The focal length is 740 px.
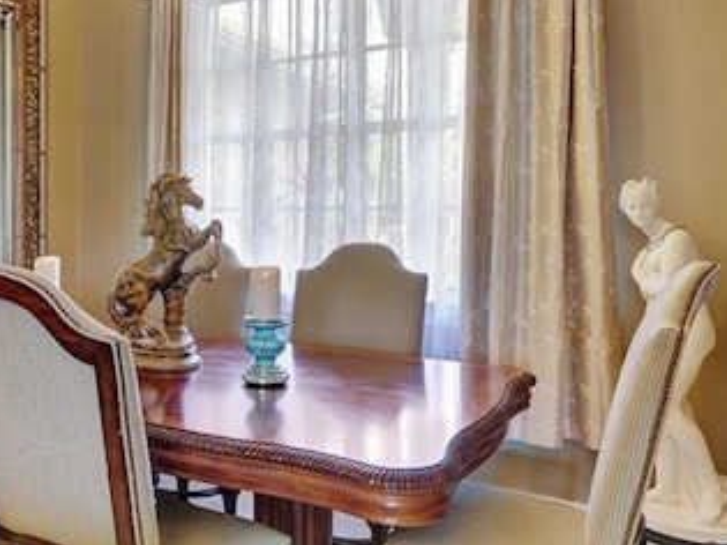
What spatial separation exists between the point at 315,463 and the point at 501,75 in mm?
1892

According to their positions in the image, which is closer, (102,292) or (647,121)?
(647,121)

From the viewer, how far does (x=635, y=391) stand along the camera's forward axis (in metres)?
1.35

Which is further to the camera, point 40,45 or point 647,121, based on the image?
point 40,45

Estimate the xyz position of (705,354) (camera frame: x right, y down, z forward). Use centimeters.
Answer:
(101, 24, 246)

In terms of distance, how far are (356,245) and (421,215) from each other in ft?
1.69

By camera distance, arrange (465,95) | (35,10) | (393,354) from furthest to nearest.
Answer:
(35,10) > (465,95) > (393,354)

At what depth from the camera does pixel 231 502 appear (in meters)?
2.49

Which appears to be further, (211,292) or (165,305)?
(211,292)

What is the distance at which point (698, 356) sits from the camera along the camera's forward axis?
7.99 feet

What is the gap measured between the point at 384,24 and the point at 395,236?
2.87ft

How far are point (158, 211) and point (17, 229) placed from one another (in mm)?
1880

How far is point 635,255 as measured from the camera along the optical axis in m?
2.83

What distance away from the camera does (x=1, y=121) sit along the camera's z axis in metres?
3.36

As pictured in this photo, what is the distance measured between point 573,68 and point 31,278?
6.99 ft

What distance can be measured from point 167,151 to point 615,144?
193 cm

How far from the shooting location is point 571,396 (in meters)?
2.83

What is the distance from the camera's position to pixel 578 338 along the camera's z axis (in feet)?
9.20

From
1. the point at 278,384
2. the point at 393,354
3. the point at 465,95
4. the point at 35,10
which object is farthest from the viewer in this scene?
the point at 35,10

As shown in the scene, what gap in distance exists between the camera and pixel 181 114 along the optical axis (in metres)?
3.42

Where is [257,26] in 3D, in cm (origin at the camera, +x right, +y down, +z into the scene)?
(-49, -112, 328)

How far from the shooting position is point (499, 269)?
2.88 m

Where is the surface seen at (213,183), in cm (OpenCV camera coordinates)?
(-72, -42, 344)
